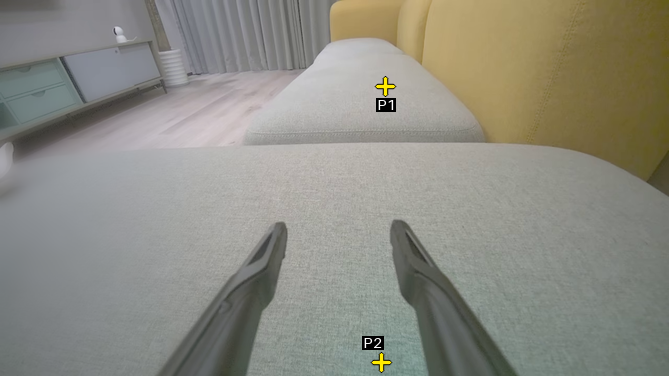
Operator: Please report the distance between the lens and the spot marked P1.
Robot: That's 714 mm.
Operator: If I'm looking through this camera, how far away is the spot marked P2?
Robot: I'd say 142 mm.
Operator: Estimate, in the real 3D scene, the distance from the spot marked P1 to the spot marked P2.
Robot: Best guess: 725 mm.
